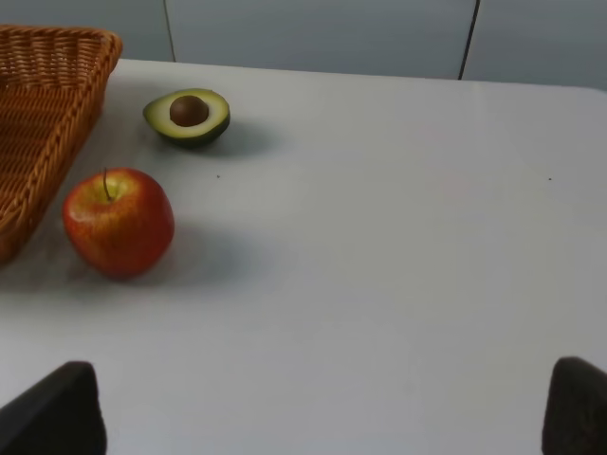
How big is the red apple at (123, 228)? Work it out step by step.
True span ≈ 8.3 cm
Endpoints: (97, 175), (144, 271)
Span in pixels = √((144 − 97)² + (271 − 175)²) = 107 px
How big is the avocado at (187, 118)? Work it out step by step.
True span ≈ 7.5 cm
Endpoints: (154, 128), (229, 107)
Span in pixels = √((229 − 154)² + (128 − 107)²) = 78 px
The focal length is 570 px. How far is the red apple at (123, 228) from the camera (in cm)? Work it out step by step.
Depth = focal length × true span / span in pixels = 570 × 8.3 / 107 = 44.2 cm
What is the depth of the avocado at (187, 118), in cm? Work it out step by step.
Depth = focal length × true span / span in pixels = 570 × 7.5 / 78 = 54.8 cm
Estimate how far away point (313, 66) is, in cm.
86.4
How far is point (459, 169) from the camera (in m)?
0.555
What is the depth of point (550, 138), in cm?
58.7
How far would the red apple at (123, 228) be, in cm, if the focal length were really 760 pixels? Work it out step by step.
Depth = focal length × true span / span in pixels = 760 × 8.3 / 107 = 59.0 cm
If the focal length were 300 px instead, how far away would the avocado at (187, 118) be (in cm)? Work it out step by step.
Depth = focal length × true span / span in pixels = 300 × 7.5 / 78 = 28.8 cm
